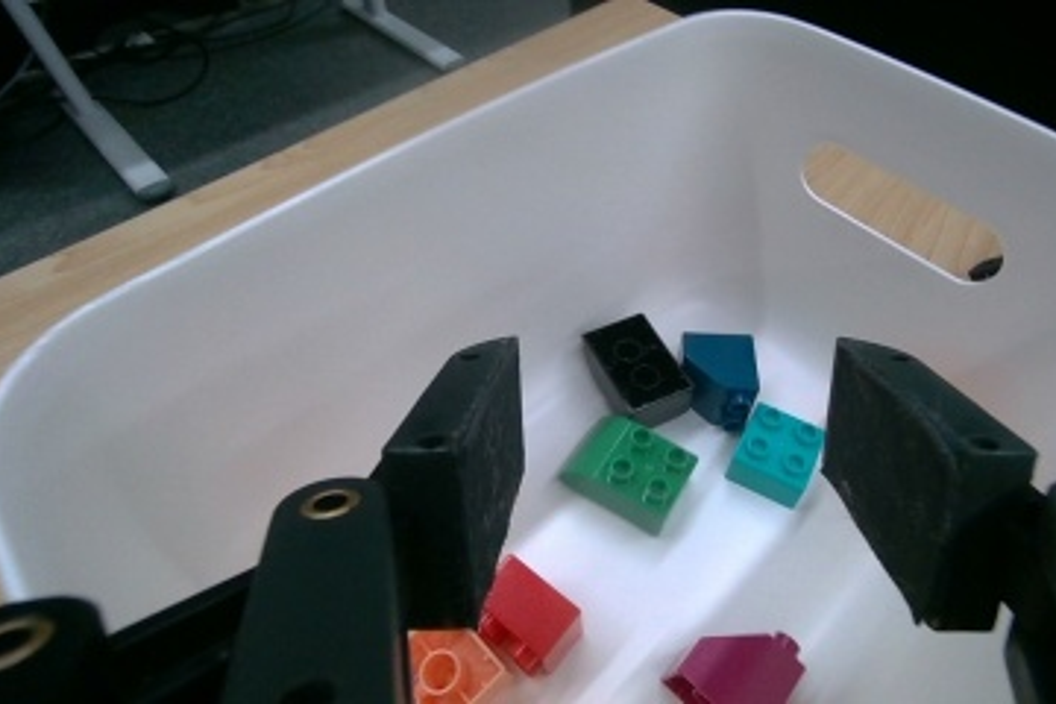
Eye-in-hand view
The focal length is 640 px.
**Question:** In this photo, which edge of the green brick @ [632, 473] faces toward the orange brick @ [450, 670]: right or left? Return JSON.
**Answer:** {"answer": "left"}

**Question:** Suppose the right side of the image were blacked out. Would the teal brick @ [775, 453] be hidden? Return JSON.
**Answer:** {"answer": "yes"}

**Question:** Compared with panning right, does panning the camera left carry more or less chance of the teal brick @ [775, 453] blocking the middle of the view? Return JSON.
**Answer:** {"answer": "less"}

**Question:** With x increasing rightward in the image, would sorting the list [the red brick @ [532, 617], the dark blue brick @ [723, 365]] by descending x leave it unchanged? Return JSON.
**Answer:** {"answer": "no"}

